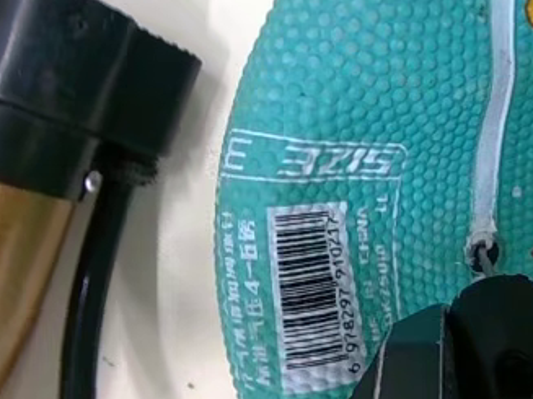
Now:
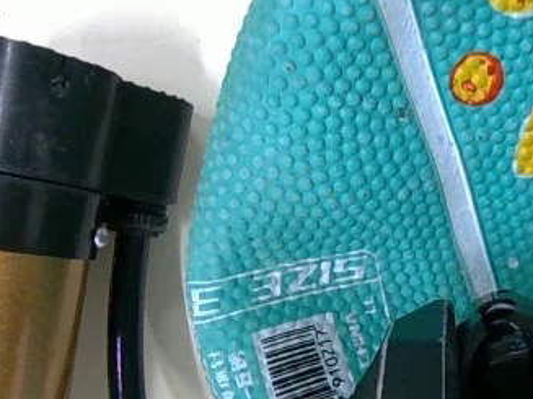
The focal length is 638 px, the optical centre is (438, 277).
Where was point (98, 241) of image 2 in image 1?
[89, 184]
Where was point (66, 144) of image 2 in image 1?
[74, 84]
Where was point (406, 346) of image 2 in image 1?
on the gripper
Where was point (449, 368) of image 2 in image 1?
on the gripper
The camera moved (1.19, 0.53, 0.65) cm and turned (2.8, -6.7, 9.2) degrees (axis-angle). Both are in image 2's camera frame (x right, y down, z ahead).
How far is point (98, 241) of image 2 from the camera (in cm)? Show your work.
Match in image 1: (89, 184)
Lens distortion: small
Without the rotation = (89, 184) rotated by (-2.8, 6.7, -9.2) degrees = (174, 268)
Parallax in x = 174 - 98 = 76 px
Pixels from centre = 174 - 438 = -264 px
Depth = (focal length * move right - pixels from centre * move ahead) / parallax = (638 * 1.19 - (-264) * 0.65) / 76 = (759.22 - (-171.6)) / 76 = 930.82 / 76 = 12.2 cm
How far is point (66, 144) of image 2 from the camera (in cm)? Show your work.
Match in image 1: (74, 84)
Lens distortion: too large to triangulate
Depth by eye: about 11.4 cm
